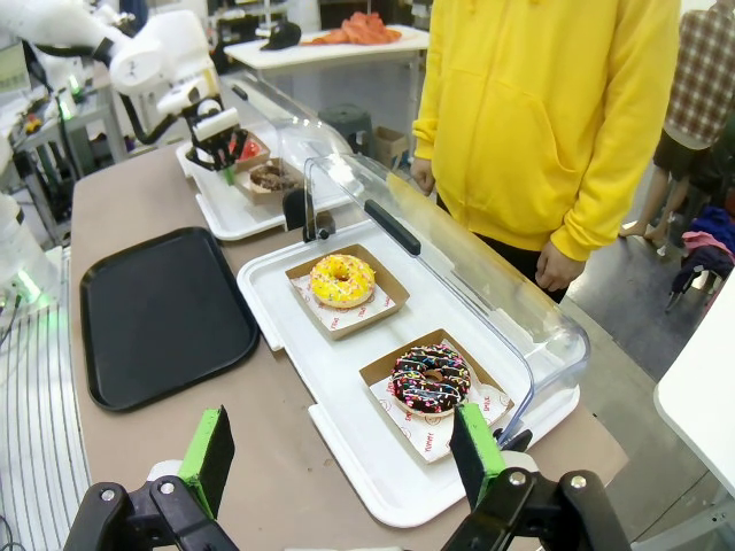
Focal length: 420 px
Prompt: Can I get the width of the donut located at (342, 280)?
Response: 9.2 cm

